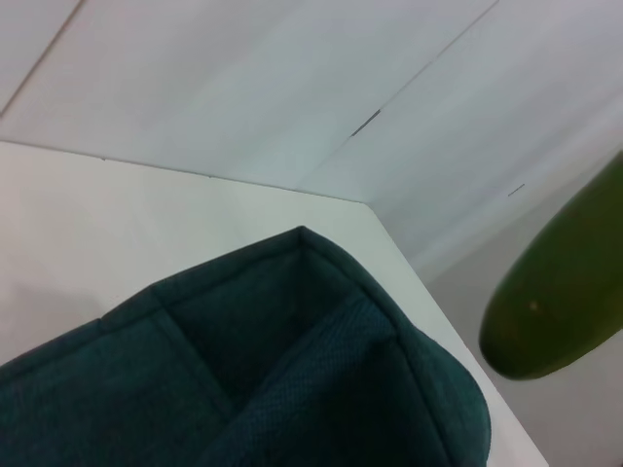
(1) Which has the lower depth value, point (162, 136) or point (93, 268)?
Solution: point (93, 268)
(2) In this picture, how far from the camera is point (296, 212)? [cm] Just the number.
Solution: 71.5
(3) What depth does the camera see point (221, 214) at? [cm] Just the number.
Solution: 58.1
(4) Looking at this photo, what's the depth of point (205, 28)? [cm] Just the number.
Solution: 42.1
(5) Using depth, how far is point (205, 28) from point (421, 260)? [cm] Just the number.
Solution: 115.2
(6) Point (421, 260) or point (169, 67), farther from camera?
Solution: point (421, 260)
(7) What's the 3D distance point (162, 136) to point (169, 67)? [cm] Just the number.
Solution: 8.2
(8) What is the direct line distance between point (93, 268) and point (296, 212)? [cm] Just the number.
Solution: 33.7
